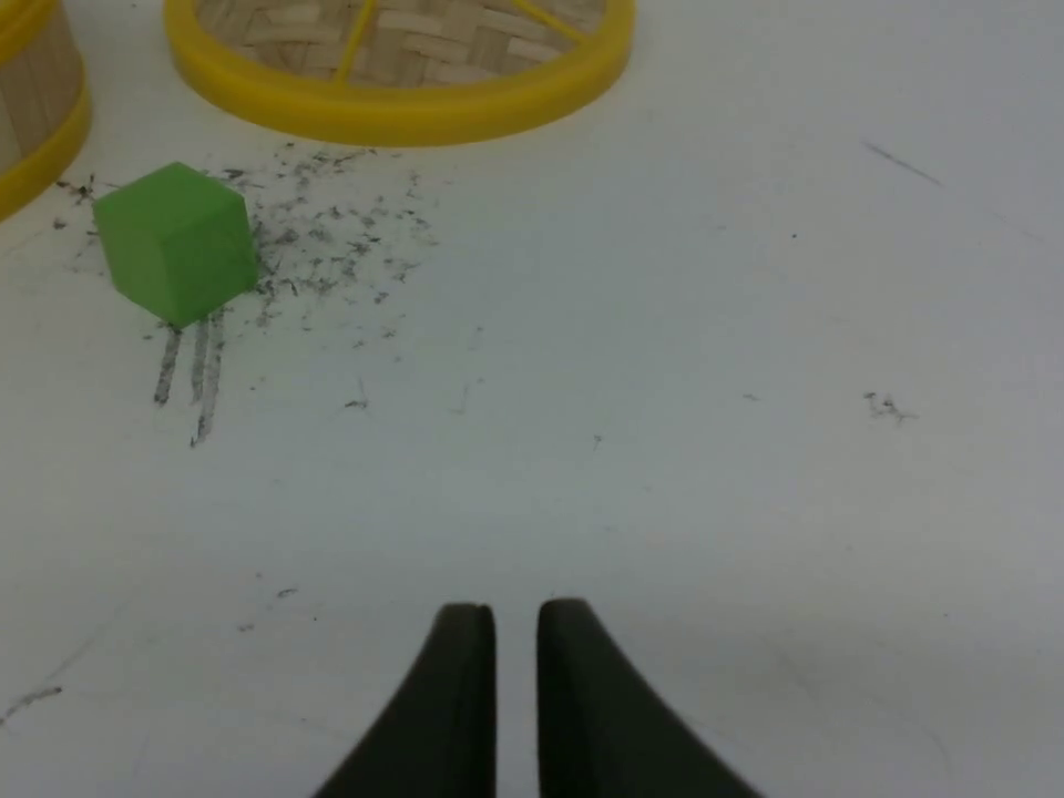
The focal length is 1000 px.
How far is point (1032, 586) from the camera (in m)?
0.259
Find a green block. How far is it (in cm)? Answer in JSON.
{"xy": [172, 220], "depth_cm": 31.3}
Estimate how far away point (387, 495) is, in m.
0.278
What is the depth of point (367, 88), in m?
0.414
